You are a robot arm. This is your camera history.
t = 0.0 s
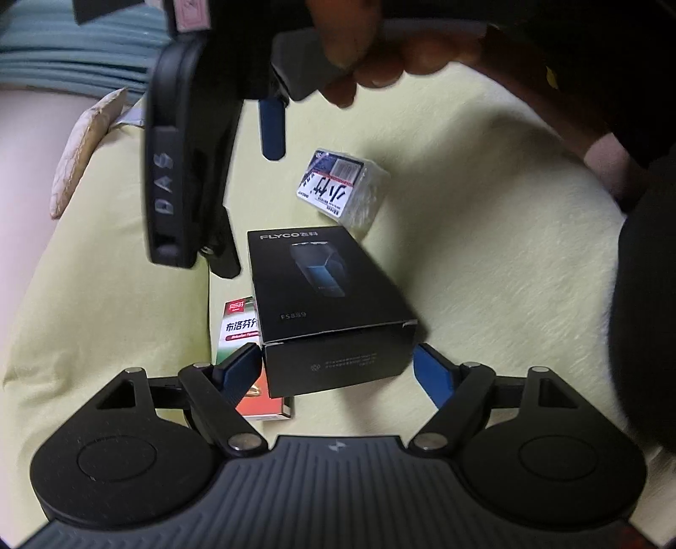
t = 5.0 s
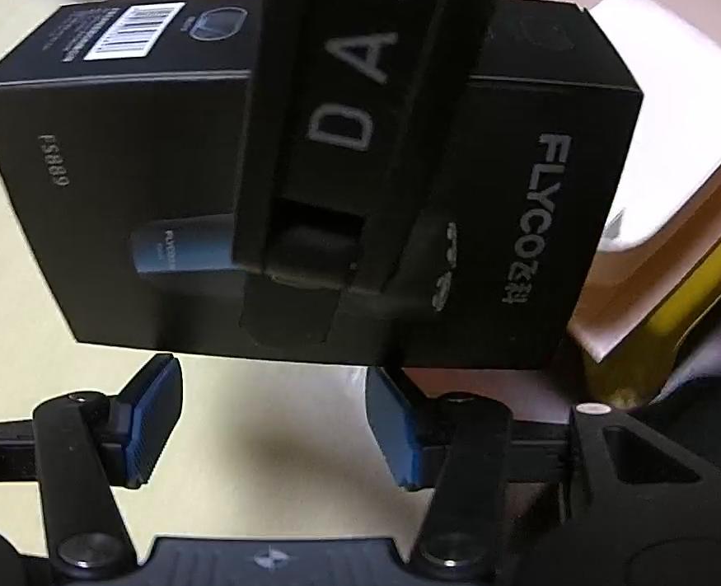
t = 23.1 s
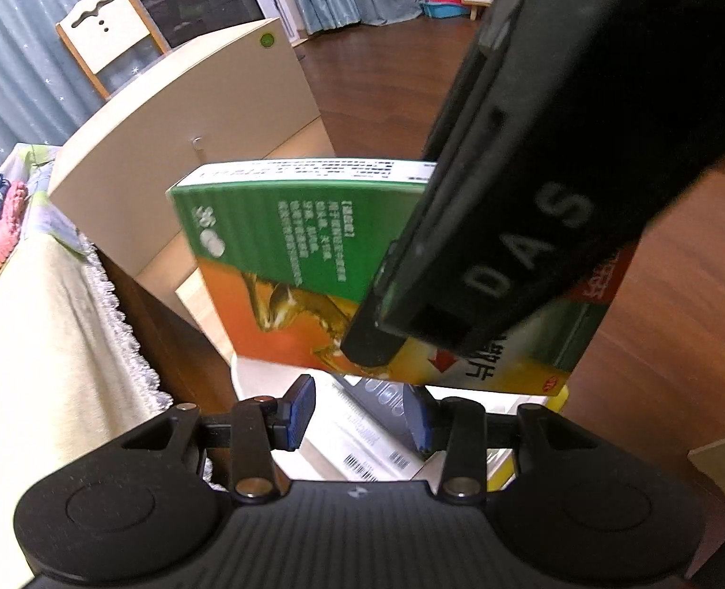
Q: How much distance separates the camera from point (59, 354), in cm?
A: 31.9 centimeters from the camera.
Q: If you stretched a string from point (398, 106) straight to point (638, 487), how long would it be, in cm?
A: Roughly 125.1 centimeters.
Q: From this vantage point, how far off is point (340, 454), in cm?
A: That's 27.7 centimeters.
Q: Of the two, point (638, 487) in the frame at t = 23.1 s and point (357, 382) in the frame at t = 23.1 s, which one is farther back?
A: Point (357, 382) in the frame at t = 23.1 s, by depth.
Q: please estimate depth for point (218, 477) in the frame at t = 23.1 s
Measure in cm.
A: Somewhere near 53.1 centimeters.
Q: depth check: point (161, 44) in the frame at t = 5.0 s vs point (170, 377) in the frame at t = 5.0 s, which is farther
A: Point (170, 377) in the frame at t = 5.0 s, it's more distant.
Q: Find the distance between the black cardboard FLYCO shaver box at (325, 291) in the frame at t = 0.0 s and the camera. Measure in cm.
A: The depth is 16.8 centimeters.
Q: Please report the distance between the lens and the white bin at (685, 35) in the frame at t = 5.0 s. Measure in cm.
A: Depth: 48.1 centimeters.
